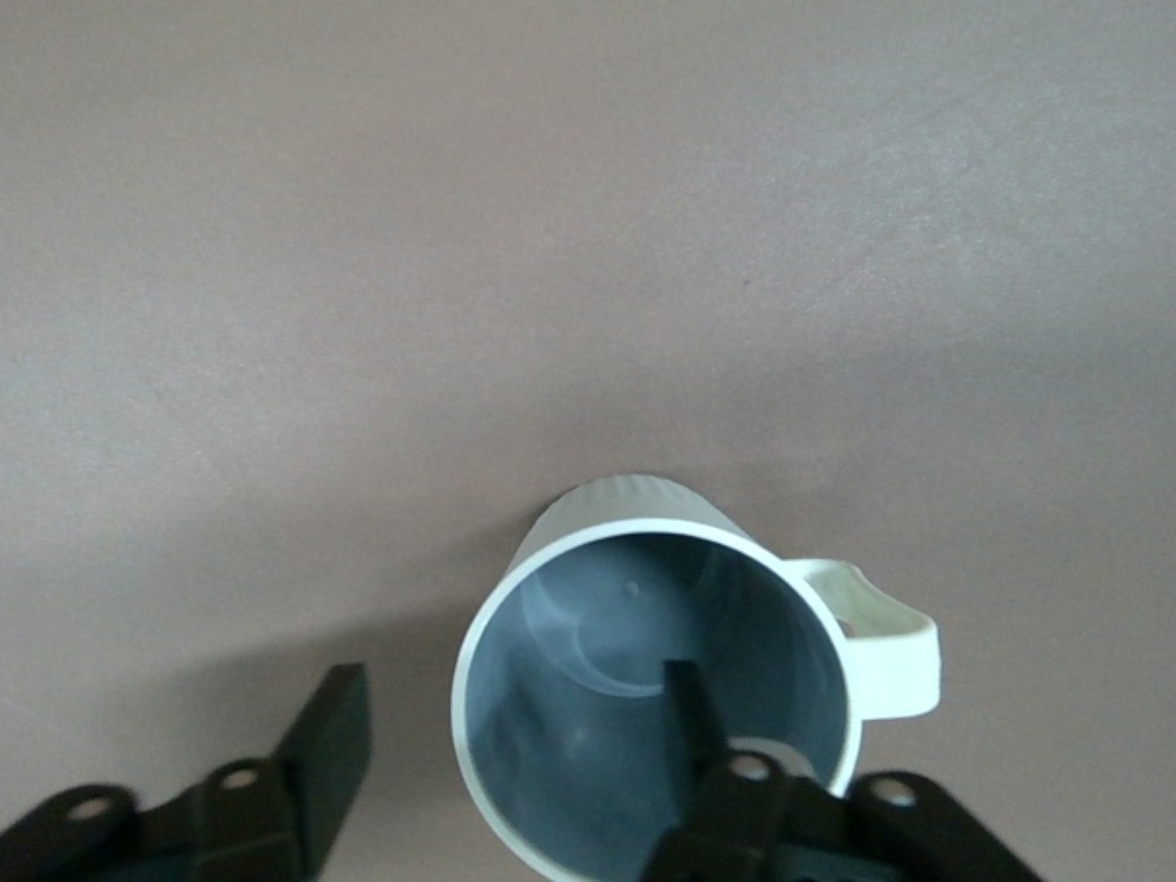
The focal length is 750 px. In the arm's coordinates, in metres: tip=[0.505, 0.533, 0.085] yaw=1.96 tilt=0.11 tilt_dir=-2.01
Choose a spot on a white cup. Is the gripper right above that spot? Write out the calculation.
White cup: at (633, 577)
Spot straight below the gripper: (544, 602)
Gap right in the image ≈ 0.029 m
Gap up in the image ≈ 0.007 m
Image right, in the arm's axes = (cos(yaw), sin(yaw)) = (cos(1.96), sin(1.96)) = (-0.379, 0.925)
Image up, in the arm's axes = (-sin(yaw), cos(yaw)) = (-0.925, -0.379)
Move = gap right × image right + gap up × image up = 0.029 × (-0.379, 0.925) + 0.007 × (-0.925, -0.379) = (-0.017, 0.024) m
New position = tip + move = (0.505, 0.533) + (-0.017, 0.024) = (0.488, 0.557) m
Distance to move = √((-0.017)² + 0.024²) = 0.029 m
Lined up (within 0.02 m)? 0.029 ≥ 0.02, so no
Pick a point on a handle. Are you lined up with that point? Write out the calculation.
Handle: at (892, 660)
Spot straight below the gripper: (544, 602)
Gap right in the image ≈ 0.085 m
Gap up in the image ≈ 0.004 m
Image right, in the arm's axes = (cos(yaw), sin(yaw)) = (cos(1.96), sin(1.96)) = (-0.379, 0.925)
Image up, in the arm's axes = (-sin(yaw), cos(yaw)) = (-0.925, -0.379)
Move = gap right × image right + gap up × image up = 0.085 × (-0.379, 0.925) + 0.004 × (-0.925, -0.379) = (-0.036, 0.077) m
New position = tip + move = (0.505, 0.533) + (-0.036, 0.077) = (0.469, 0.610) m
Distance to move = √((-0.036)² + 0.077²) = 0.085 m
Lined up (within 0.02 m)? 0.085 ≥ 0.02, so no
